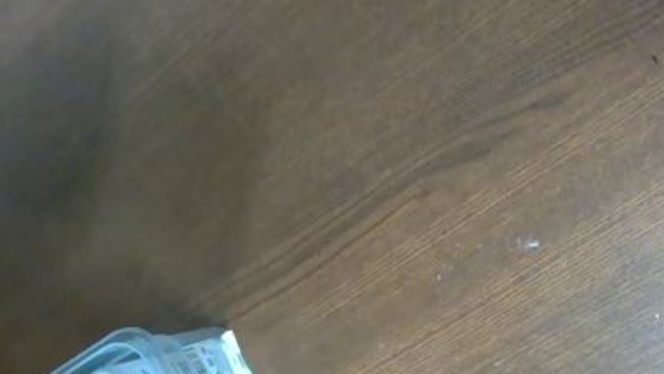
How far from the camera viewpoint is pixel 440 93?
34.7 centimetres

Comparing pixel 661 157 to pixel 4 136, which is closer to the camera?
pixel 661 157

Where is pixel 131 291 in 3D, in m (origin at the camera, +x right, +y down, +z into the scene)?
(-0.142, 0.075, 0.407)

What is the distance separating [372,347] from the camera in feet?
1.138

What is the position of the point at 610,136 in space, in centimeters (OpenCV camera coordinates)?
(16.0, -2.9, 31.3)

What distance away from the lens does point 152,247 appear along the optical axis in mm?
404

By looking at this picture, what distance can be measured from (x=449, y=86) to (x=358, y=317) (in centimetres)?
15.4

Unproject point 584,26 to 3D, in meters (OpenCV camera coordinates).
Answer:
(0.147, -0.093, 0.324)

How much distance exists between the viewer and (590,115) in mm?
318

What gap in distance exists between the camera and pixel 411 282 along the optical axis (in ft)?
1.125

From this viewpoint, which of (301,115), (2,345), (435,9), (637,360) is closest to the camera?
(637,360)

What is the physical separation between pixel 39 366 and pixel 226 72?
0.260 meters

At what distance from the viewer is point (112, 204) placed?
418 millimetres

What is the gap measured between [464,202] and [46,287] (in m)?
0.315

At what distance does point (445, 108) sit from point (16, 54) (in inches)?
13.28

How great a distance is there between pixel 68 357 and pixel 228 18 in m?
0.271

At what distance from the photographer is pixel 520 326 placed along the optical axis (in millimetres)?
320

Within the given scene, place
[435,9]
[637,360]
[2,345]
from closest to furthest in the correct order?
[637,360]
[435,9]
[2,345]

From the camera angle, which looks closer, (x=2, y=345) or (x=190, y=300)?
(x=190, y=300)

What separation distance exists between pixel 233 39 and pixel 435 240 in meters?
0.195

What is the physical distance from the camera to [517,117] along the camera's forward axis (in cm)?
33.1

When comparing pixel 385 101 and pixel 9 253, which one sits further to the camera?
pixel 9 253

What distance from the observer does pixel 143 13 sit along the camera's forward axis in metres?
0.423
